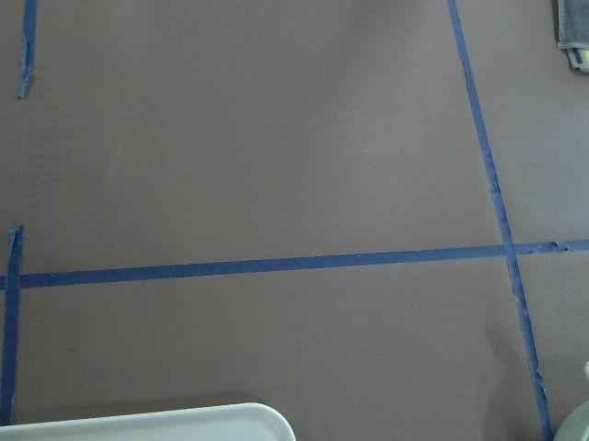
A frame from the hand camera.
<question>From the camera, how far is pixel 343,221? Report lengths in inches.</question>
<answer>It's about 14.2 inches away.</answer>
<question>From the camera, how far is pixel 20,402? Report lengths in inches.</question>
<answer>It's about 11.3 inches away.</answer>
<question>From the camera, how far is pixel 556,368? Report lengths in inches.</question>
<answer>It's about 14.3 inches away.</answer>
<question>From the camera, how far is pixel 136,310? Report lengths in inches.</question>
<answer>It's about 12.4 inches away.</answer>
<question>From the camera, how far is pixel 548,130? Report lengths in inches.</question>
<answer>It's about 16.7 inches away.</answer>
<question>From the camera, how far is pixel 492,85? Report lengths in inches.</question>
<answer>It's about 16.8 inches away.</answer>
